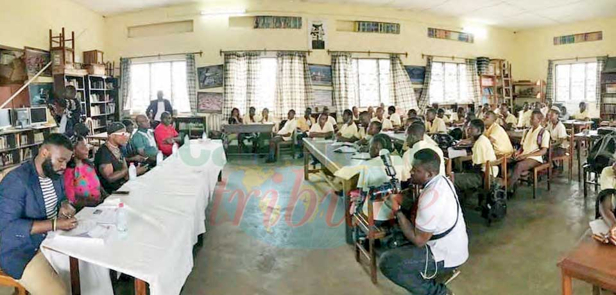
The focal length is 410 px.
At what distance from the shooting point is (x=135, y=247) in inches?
81.0

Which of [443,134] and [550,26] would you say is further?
[550,26]

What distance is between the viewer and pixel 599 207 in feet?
8.05

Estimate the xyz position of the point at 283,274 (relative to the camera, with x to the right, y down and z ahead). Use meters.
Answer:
(-0.19, 1.00, 3.21)

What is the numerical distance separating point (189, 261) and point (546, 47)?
13701 mm

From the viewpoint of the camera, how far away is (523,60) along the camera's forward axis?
43.7ft

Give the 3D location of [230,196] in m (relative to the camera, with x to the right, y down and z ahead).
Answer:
(-1.08, 0.68, 5.68)

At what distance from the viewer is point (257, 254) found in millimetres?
3615

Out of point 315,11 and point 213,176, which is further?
point 315,11

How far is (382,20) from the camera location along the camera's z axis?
34.0 ft

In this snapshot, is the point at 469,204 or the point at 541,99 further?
the point at 541,99

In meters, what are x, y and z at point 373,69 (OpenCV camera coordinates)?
(1.69, -2.01, 10.49)

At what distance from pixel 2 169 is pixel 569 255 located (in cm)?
761

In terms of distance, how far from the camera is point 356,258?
346 cm

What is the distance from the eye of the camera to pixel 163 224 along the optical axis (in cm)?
240

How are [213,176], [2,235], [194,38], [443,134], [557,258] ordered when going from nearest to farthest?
[2,235], [557,258], [213,176], [443,134], [194,38]

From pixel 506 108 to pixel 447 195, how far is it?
30.3 feet

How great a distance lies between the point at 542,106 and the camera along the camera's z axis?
10.8m

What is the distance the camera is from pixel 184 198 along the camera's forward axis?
299 cm

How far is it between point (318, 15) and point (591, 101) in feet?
28.0

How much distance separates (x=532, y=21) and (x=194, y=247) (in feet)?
39.5

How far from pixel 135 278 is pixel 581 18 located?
13.5m

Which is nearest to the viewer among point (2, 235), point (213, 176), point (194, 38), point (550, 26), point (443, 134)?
point (2, 235)
